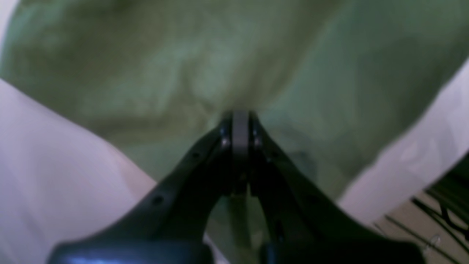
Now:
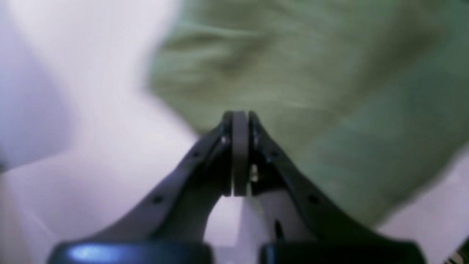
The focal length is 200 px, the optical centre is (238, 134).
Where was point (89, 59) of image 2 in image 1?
out of view
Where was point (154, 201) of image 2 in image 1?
on the gripper
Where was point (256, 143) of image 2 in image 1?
on the gripper
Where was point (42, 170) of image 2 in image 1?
out of view
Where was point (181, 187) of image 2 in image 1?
on the gripper
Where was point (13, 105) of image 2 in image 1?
out of view
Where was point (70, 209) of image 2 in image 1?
out of view
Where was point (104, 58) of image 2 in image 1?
out of view
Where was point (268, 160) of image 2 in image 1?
on the gripper
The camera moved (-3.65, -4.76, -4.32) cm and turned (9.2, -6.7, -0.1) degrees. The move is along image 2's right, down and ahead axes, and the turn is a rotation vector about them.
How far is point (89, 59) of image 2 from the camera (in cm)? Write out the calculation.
Match in image 1: out of view, so can't triangulate
Depth ≈ 21.0 cm
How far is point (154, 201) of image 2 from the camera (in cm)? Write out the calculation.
Match in image 1: it moves with the camera, so can't triangulate
Depth ≈ 6.2 cm
